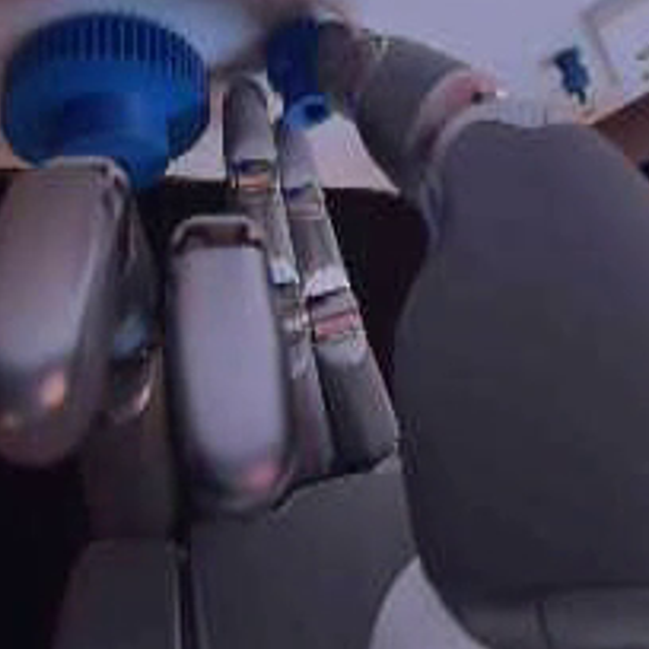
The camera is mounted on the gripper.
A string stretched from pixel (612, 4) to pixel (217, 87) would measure fifteen centimetres.
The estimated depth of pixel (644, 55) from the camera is fifteen centimetres.
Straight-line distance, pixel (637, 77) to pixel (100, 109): twenty-five centimetres.
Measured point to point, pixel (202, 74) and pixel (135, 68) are two centimetres apart.
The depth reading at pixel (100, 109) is ten centimetres.
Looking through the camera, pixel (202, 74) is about eleven centimetres away.
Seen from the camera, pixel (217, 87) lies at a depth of thirteen centimetres.
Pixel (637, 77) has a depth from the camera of eighteen centimetres.
